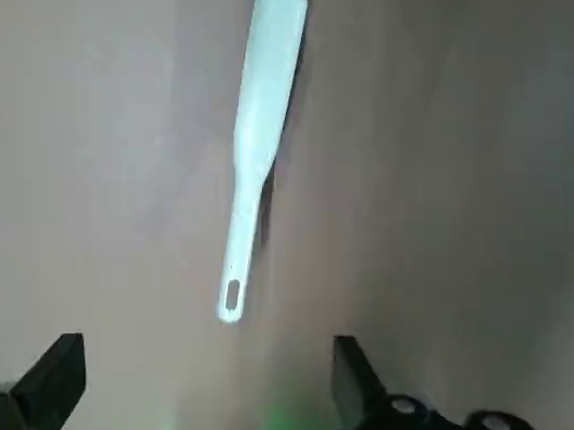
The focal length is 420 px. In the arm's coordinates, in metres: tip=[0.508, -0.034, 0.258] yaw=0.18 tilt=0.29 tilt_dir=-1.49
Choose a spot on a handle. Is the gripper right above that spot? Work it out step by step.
Handle: pixel (247, 199)
Where the gripper would land: (235, 155)
Gap right in the image ≈ 0.010 m
Gap up in the image ≈ -0.038 m
Image right, in the arm's axes = (cos(yaw), sin(yaw)) = (cos(0.18), sin(0.18)) = (0.984, 0.179)
Image up, in the arm's axes = (-sin(yaw), cos(yaw)) = (-0.179, 0.984)
Move = gap right * image right + gap up * image up = 0.010 * (0.984, 0.179) + (-0.038) * (-0.179, 0.984) = (0.017, -0.036) m
New position = tip + move = (0.508, -0.034) + (0.017, -0.036) = (0.525, -0.070) m
Distance to move = sqrt(0.017^2 + (-0.036)^2) = 0.040 m
Lined up (within 0.02 m)? 0.040 >= 0.02, so no
